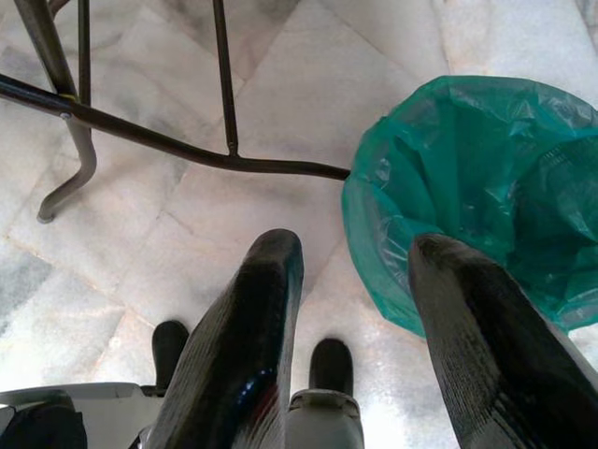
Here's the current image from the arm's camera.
the depth at the surface at (52, 344)? (Unit: cm) Roughly is fine. Number only.
Answer: 69
From where this photo was taken, how far away is the surface at (533, 182)? (Unit: cm) Roughly is fine. Number only.
Answer: 47
Is the separation between the surface at (50, 179) and the camera under 200 cm? Answer yes or no.
Answer: yes
Depth reading at the surface at (524, 307)? (Unit: cm) Roughly is fine. Number only.
Answer: 6
Of the surface at (302, 76) and the surface at (371, 236), which sits deeper in the scene?
Answer: surface at (302, 76)
what is distance of the green bag located at (486, 195) to the camera
(Unit: cm) Roughly is fine. Number only.
Answer: 53
